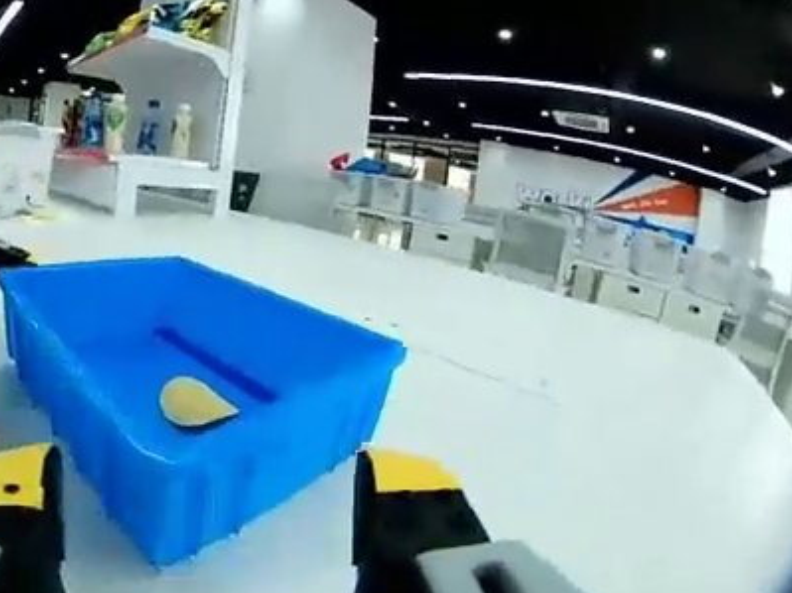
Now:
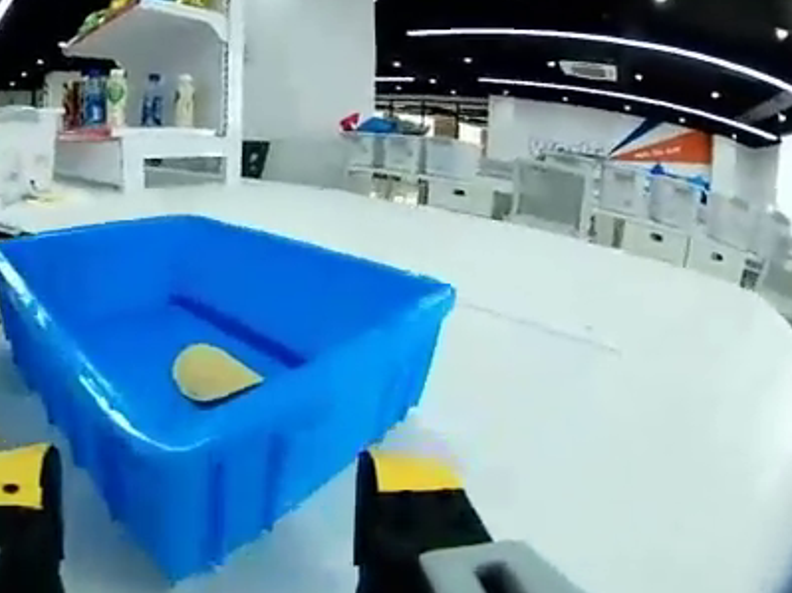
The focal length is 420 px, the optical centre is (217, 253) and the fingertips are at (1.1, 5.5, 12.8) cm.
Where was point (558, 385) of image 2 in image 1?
[504, 433]
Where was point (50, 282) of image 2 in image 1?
[55, 310]
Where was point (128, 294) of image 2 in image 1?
[122, 326]
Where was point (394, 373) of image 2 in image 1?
[348, 415]
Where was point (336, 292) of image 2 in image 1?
[304, 341]
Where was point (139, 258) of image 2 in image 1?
[134, 294]
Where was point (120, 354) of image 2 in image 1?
[115, 378]
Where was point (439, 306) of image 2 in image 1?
[391, 361]
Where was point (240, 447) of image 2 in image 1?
[216, 467]
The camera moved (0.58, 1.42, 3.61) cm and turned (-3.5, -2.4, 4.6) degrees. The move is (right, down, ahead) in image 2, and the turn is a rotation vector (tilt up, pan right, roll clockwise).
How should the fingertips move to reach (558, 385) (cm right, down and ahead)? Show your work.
Same point in image 1: (504, 433)
Lens distortion: too large to triangulate
Estimated depth ≈ 20.1 cm
Right of the camera ≈ 22.8 cm
Down from the camera ≈ 8.9 cm
From the fingertips = (right, down, depth) − fingertips = (22.8, 8.9, 20.1) − (1.1, 5.5, 12.8) = (21.7, 3.4, 7.3) cm
Is that point where the fingertips would close? no
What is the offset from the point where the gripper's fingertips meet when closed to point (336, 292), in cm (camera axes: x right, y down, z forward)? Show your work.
Same point in image 1: (304, 341)
Lens distortion: too large to triangulate
Estimated depth ≈ 23.0 cm
Right of the camera ≈ 6.7 cm
Down from the camera ≈ 2.2 cm
From the fingertips = (right, down, depth) − fingertips = (6.7, 2.2, 23.0) − (1.1, 5.5, 12.8) = (5.6, -3.3, 10.2) cm
Is that point where the fingertips would close? no
